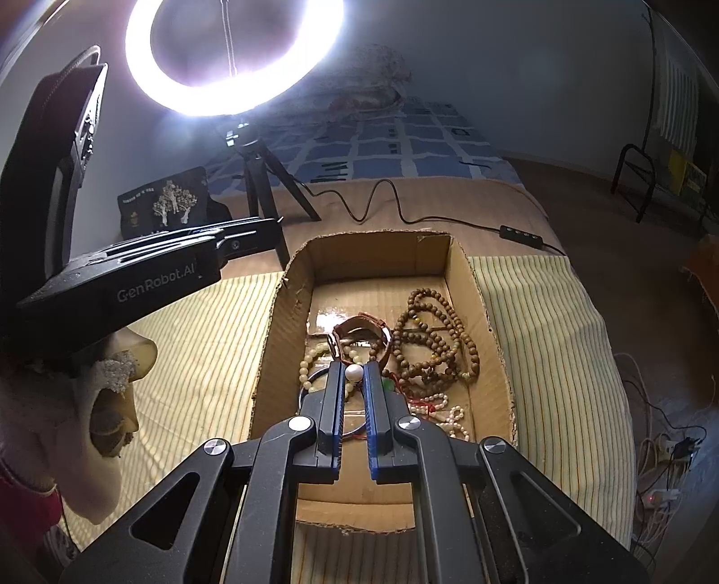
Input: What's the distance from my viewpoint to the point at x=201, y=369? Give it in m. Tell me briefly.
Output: Along the camera's viewing axis, the point at x=201, y=369 is 0.263 meters out.
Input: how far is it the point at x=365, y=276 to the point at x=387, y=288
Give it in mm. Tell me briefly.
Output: Between the point at x=365, y=276 and the point at x=387, y=288, the distance is 30 millimeters.
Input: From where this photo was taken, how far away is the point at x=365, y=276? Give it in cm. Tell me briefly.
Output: The z-distance from the camera to the point at x=365, y=276 is 30.9 centimeters.
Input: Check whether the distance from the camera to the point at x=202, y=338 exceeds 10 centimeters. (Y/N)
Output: Y
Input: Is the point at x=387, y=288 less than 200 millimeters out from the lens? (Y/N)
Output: N
